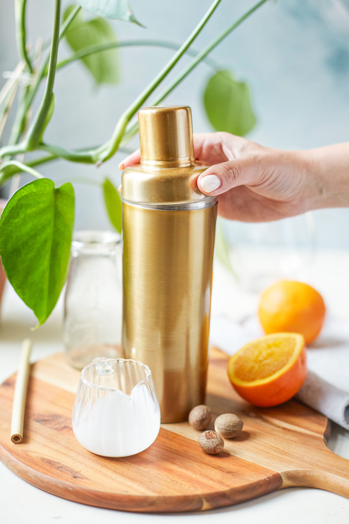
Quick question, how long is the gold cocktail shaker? It comes to about 9.6 in.
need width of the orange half Roughly 2.7 in.
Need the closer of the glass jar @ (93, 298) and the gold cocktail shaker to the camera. I'd say the gold cocktail shaker.
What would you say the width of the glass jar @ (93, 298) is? Something like 2.1 in.
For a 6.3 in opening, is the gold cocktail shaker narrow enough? Yep
